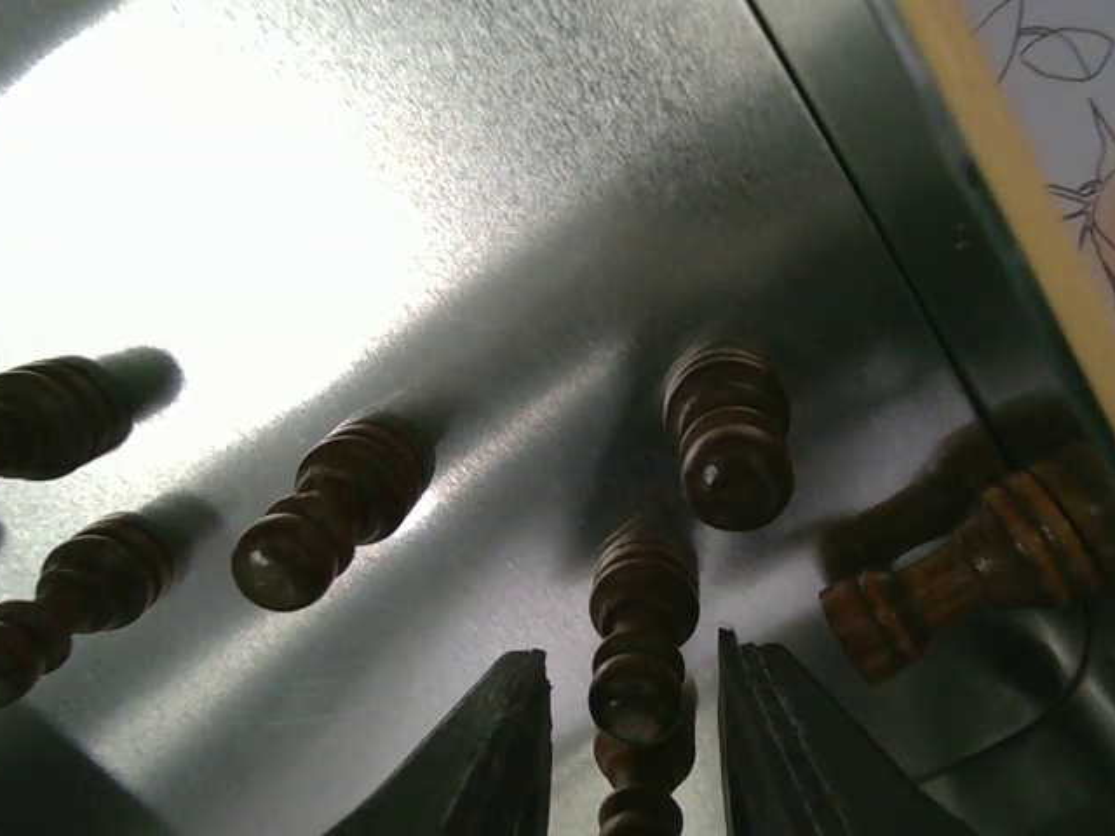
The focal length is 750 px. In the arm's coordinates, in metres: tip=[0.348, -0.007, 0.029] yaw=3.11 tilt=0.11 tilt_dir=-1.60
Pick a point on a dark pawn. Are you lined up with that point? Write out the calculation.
Dark pawn: at (366, 471)
Where the gripper would land: (649, 690)
Error right in the picture: about -0.037 m
Error up in the picture: about 0.027 m
Picture right, in the arm's axes = (cos(yaw), sin(yaw)) = (cos(3.11), sin(3.11)) = (-1.000, 0.032)
Picture up, in the arm's axes = (-sin(yaw), cos(yaw)) = (-0.032, -1.000)
Move = error right * picture right + error up * picture up = -0.037 * (-1.000, 0.032) + 0.027 * (-0.032, -1.000) = (0.036, -0.028) m
Goal = tip + move = (0.348, -0.007) + (0.036, -0.028) = (0.384, -0.035) m
Length of the move = sqrt(0.036^2 + (-0.028)^2) = 0.046 m
Lined up (within 0.02 m)? 0.046 >= 0.02, so no
